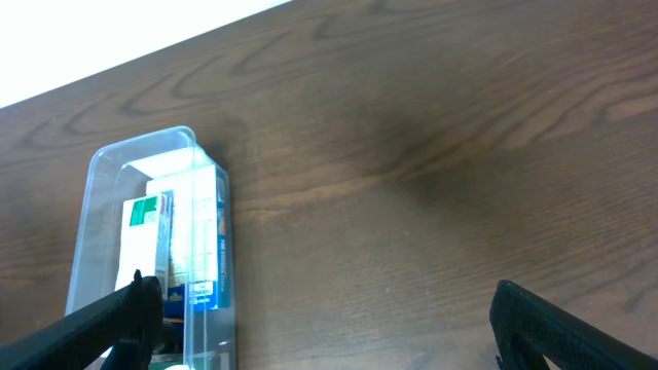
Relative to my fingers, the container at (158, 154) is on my left.
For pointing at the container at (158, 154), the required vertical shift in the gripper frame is down.
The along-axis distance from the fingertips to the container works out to 11.7 inches.
